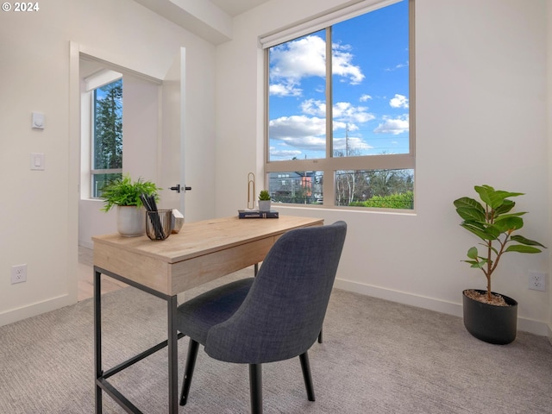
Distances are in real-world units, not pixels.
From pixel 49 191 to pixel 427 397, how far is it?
9.04 feet

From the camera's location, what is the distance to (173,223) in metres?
1.20

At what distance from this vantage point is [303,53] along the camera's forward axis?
9.95ft

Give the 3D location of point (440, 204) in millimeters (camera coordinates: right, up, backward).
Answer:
(1279, 17, -2174)

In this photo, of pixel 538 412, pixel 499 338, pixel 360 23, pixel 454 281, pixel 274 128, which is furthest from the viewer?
pixel 274 128

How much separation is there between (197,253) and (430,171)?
2.00 metres

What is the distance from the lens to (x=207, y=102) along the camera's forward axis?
338 centimetres

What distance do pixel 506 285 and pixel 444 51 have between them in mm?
1789

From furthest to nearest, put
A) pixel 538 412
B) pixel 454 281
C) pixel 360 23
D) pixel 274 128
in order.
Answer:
1. pixel 274 128
2. pixel 360 23
3. pixel 454 281
4. pixel 538 412

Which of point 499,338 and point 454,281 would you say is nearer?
point 499,338

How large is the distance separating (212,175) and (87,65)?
279cm

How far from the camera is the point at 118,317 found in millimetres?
2041

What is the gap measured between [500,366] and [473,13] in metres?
2.34

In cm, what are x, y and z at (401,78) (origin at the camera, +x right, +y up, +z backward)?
(112, 115, -249)

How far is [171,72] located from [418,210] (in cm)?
248

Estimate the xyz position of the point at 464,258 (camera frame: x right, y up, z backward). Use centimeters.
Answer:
(142, -39, -210)

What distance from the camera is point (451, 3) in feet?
6.94

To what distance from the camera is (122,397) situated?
3.51ft

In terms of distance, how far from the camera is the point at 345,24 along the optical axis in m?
2.75

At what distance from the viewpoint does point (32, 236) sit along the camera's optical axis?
206 cm

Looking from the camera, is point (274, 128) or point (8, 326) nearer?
point (8, 326)

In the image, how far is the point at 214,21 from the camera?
3088mm

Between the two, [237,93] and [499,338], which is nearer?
[499,338]
